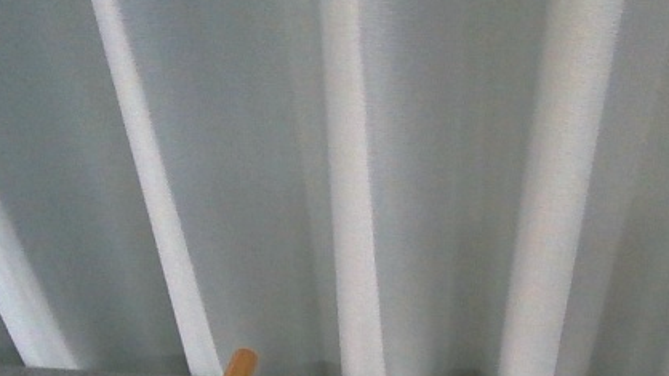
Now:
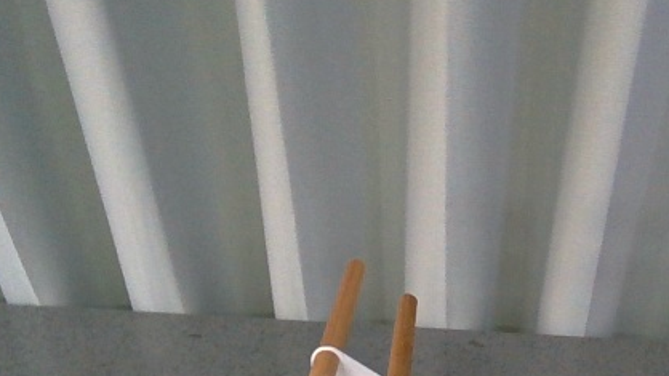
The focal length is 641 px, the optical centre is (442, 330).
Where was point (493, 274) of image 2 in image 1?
[442, 326]
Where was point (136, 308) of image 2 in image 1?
[25, 361]
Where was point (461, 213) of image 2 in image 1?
[397, 262]
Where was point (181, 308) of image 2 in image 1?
[74, 363]
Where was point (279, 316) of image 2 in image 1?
[192, 370]
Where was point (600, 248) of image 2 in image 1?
[567, 302]
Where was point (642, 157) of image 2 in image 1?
[617, 196]
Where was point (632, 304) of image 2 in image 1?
[608, 359]
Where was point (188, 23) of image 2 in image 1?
[42, 28]
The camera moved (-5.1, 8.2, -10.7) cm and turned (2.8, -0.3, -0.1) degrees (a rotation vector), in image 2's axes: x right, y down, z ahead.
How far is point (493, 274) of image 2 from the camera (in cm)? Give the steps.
In image 1: (442, 326)
Lens distortion: small
With the camera's turn undone = (442, 326) rotated by (-2.8, 0.3, 0.1) degrees = (445, 357)
Disparity in y = 357 - 274 = 83 px
Pixels from centre = 357 - 330 = 27 px
Depth = (focal length · move down - pixels from centre · move ahead) / disparity = (641 · 8.2 - 27 · (-10.7)) / 83 = (5256.2 - (-288.9)) / 83 = 5545.1 / 83 = 66.8 cm
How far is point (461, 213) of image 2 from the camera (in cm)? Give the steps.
In image 1: (397, 262)
Lens distortion: small
With the camera's turn undone = (397, 262) rotated by (-2.8, 0.3, 0.1) degrees = (401, 293)
Disparity in y = 293 - 213 = 80 px
Pixels from centre = 293 - 330 = -37 px
Depth = (focal length · move down - pixels from centre · move ahead) / disparity = (641 · 8.2 - (-37) · (-10.7)) / 80 = (5256.2 - 395.9) / 80 = 4860.3 / 80 = 60.8 cm
